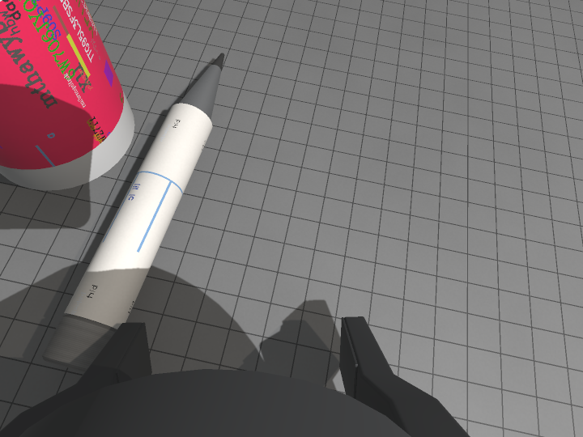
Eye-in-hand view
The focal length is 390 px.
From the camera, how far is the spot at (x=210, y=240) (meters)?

0.148

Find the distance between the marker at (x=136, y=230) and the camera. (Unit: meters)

0.130

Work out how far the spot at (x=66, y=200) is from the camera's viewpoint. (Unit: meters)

0.151

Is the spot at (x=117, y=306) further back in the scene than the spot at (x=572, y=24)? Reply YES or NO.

NO

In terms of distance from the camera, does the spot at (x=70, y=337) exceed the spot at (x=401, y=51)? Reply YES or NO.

NO

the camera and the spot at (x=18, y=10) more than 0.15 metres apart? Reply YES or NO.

NO

